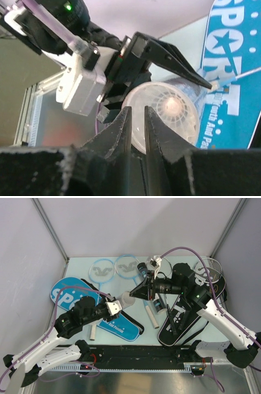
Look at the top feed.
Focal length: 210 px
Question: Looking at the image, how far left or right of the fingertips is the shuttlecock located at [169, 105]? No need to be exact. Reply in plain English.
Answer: Relative to the jaws, the side-to-side position of the shuttlecock located at [169, 105] is 3 centimetres right.

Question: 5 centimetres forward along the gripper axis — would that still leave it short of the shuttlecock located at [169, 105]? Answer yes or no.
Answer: no

